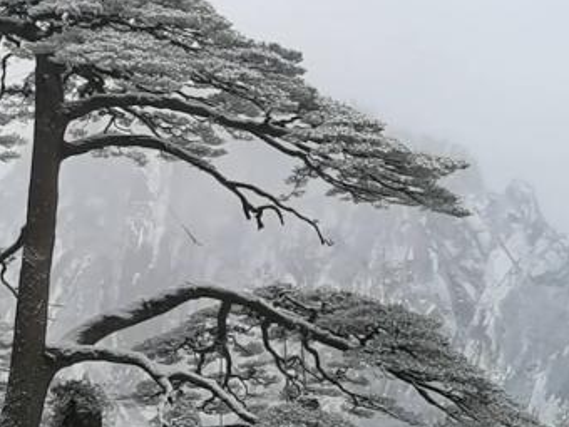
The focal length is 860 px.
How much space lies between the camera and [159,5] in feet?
28.1

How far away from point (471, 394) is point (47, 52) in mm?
5774

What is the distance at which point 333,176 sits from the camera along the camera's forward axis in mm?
9803

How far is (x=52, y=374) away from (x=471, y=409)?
15.1 ft

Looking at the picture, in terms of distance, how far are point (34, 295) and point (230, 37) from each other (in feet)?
12.0

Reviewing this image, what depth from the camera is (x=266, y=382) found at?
13380mm

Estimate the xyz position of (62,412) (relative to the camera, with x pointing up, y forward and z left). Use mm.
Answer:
(-2513, 10661, 2793)

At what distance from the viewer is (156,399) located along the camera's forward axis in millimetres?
12285

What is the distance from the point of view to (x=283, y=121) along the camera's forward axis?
916 centimetres

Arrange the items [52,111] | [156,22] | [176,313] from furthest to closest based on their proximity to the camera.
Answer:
[176,313] → [52,111] → [156,22]

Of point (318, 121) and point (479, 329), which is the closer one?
point (318, 121)

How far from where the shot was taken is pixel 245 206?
10.7 metres

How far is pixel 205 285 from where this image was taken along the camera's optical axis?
421 inches

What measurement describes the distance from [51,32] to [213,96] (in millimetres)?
1897

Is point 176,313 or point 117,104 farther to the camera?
point 176,313

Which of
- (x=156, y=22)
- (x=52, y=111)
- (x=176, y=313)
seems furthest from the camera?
(x=176, y=313)

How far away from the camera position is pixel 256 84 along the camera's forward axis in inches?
341

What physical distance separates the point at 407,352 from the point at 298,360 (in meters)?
2.19

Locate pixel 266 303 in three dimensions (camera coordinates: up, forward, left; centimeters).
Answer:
(-110, 1047, 22)

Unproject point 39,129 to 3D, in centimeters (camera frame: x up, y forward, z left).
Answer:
(101, 1017, 294)

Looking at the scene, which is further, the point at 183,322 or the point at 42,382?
the point at 183,322

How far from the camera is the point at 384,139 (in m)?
8.50

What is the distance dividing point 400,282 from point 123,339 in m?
25.7
